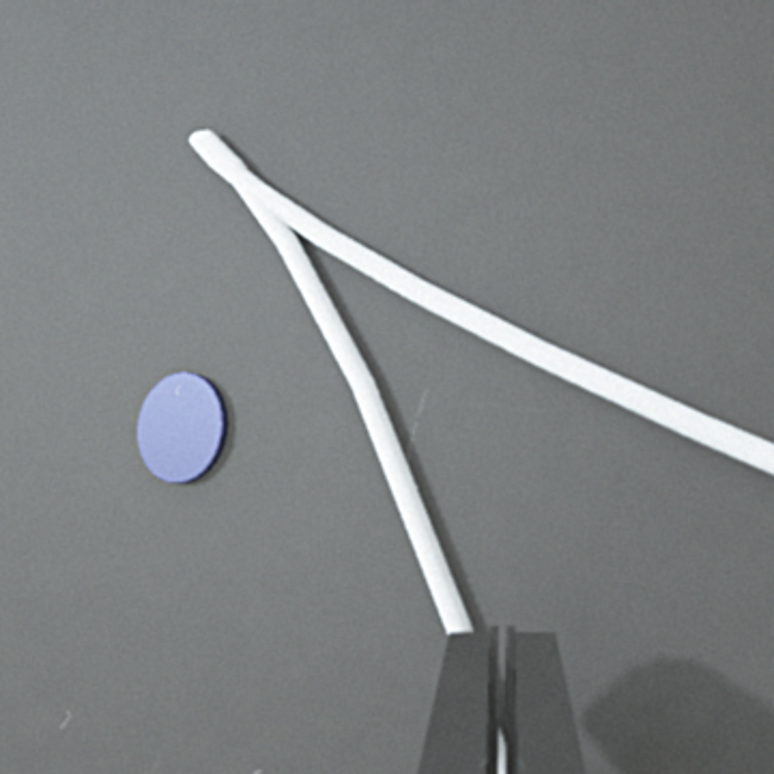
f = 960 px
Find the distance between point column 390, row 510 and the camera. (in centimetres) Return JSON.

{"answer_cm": 15.8}

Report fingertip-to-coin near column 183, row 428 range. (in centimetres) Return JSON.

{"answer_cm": 7.9}

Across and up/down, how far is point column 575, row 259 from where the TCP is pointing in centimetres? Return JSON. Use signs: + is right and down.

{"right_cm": 1.1, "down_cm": -4.3}

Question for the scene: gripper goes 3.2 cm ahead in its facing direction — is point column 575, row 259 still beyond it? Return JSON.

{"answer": true}

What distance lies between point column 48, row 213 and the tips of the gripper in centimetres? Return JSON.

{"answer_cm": 14.0}

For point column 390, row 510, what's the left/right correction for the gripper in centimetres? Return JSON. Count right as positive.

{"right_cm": -1.9}

